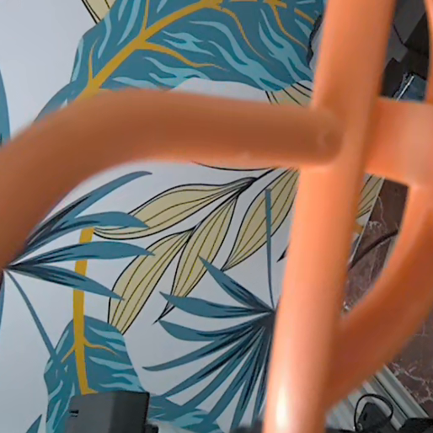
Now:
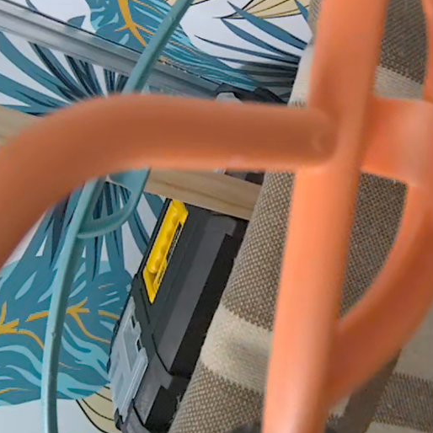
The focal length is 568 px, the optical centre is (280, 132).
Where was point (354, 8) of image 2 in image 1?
moved
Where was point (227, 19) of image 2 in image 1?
out of view
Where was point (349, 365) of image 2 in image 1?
on the gripper
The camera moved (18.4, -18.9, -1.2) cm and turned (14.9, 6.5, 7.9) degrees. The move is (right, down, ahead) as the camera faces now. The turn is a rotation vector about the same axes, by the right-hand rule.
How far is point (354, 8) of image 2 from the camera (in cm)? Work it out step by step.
In image 1: it moved, so can't triangulate
Estimated depth ≈ 6.7 cm
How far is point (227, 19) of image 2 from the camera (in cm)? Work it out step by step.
In image 1: out of view, so can't triangulate
Estimated depth ≈ 62.2 cm
